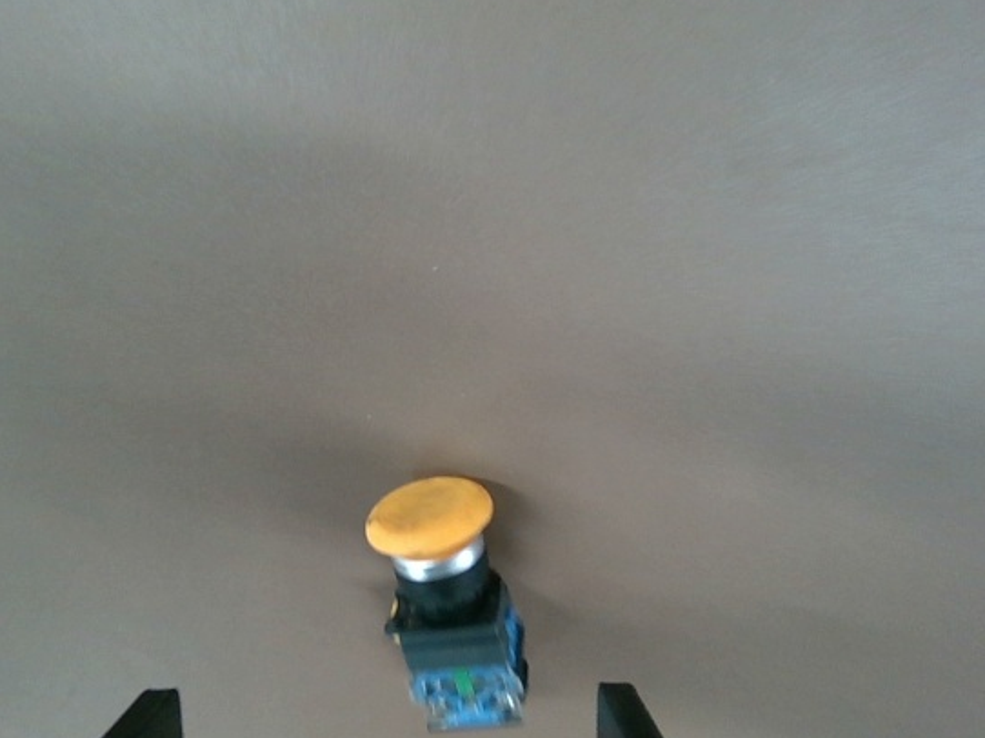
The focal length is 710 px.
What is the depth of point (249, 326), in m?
0.217
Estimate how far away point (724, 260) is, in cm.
19.1
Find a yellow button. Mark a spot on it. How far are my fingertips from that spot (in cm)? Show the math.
Where the fingertips would meet: pixel (394, 701), depth ≈ 16.4 cm
Yellow button: pixel (429, 517), depth ≈ 21.0 cm
Ahead = object depth − fingertip depth = 21.0 − 16.4 = 4.6 cm
Right of the fingertips ≈ 0.8 cm
Down from the fingertips ≈ -3.8 cm
Total distance = √(ahead² + right² + down²) = √(4.6² + 0.8² + (-3.8)²) = 6.0 cm
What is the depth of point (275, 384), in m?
0.223
